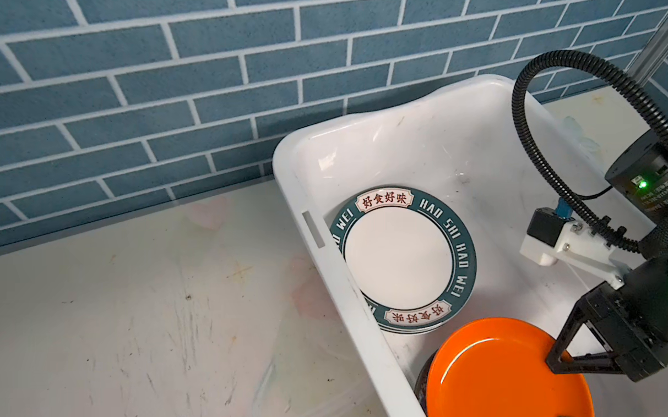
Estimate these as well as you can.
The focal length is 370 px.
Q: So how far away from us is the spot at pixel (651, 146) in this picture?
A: Its depth is about 21.8 cm.
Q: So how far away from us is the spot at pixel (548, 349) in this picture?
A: Its depth is about 33.6 cm.
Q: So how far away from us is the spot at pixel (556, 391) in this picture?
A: Its depth is about 32.7 cm.
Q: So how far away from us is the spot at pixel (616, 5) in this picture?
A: Its depth is about 55.4 cm.
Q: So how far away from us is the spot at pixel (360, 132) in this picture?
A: Its depth is about 40.1 cm.
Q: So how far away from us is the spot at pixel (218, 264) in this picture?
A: Its depth is about 46.4 cm.
